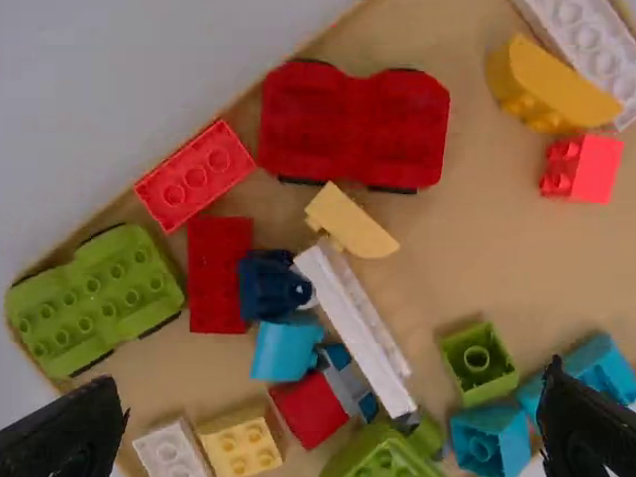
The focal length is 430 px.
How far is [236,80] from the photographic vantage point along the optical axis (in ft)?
0.804

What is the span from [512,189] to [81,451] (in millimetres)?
231

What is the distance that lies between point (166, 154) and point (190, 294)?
0.274 ft

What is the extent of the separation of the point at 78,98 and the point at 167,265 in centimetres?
11.4

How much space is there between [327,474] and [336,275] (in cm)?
11.7

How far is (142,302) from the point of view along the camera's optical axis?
235mm

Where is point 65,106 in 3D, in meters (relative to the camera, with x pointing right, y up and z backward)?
(-0.149, 0.077, -0.254)

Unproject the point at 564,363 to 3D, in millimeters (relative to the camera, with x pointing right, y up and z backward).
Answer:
(142, -72, -241)

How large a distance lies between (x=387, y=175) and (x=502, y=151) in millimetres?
74

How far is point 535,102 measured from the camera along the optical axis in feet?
0.684

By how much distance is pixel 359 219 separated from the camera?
0.706ft

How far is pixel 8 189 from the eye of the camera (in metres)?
0.263

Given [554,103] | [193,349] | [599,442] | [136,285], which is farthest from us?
[193,349]

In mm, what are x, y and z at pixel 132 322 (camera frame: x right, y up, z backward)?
(-100, -46, -232)

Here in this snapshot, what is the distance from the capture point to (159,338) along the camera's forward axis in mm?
264

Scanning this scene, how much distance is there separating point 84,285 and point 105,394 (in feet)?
0.558

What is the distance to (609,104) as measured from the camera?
20.2cm

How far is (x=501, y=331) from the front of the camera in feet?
0.817

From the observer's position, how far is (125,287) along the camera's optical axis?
23.3 centimetres

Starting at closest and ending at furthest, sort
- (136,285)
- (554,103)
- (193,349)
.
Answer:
(554,103) → (136,285) → (193,349)

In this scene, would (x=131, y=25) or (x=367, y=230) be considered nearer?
(x=367, y=230)

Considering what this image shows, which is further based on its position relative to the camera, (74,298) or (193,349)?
(193,349)
